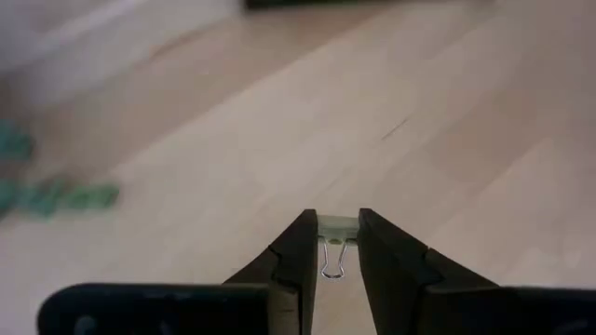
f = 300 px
What distance is point (429, 100) from the camera at? [mm] 203
Need to know if point (275, 217) is further from the camera than the small pale-green binder clip near (335, 228). True or false? True
So how far is point (546, 201) from the small pale-green binder clip near (335, 228)? [mm] 183
How much more distant than point (353, 161) is point (484, 46)? [mm] 38
which of point (546, 201) and point (170, 223) does the camera see from farther away point (546, 201)
From the viewpoint of this shot, is point (459, 185) under 100 millimetres away? True or false? False
